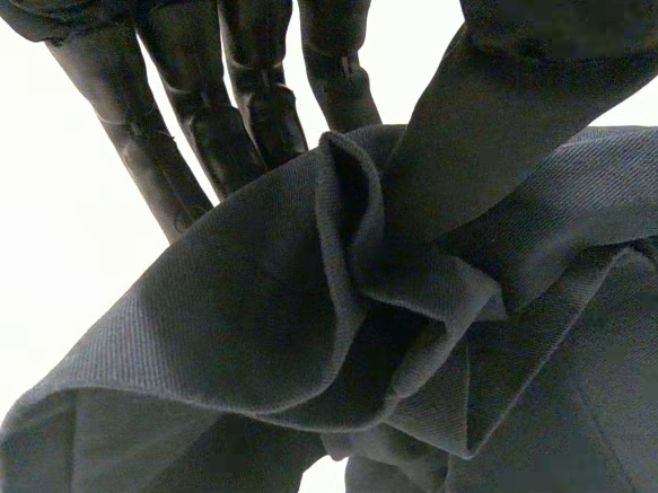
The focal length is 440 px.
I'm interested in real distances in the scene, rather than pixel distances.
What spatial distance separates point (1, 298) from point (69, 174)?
0.616 feet

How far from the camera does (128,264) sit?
619 mm

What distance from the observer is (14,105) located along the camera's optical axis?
58.2 cm

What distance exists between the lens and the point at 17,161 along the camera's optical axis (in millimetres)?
582

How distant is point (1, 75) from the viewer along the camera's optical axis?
57.7 cm

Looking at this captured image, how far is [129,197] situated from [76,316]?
18.0 cm

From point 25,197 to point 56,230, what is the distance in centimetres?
5.8

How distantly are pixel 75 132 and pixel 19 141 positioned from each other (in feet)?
0.228

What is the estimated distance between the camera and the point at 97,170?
611 millimetres

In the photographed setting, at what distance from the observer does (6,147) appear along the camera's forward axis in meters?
0.578

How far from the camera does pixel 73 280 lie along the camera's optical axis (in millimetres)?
598

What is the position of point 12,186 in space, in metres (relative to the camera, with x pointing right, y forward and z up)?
(-0.422, 0.579, 0.080)

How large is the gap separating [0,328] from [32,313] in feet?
0.139

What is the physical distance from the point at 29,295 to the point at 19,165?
0.175 m

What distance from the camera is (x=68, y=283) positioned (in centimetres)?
59.6

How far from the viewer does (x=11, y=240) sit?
577 mm

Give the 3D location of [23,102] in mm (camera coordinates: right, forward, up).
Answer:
(-410, 585, 194)

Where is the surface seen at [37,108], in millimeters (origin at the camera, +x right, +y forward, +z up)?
(-393, 590, 186)
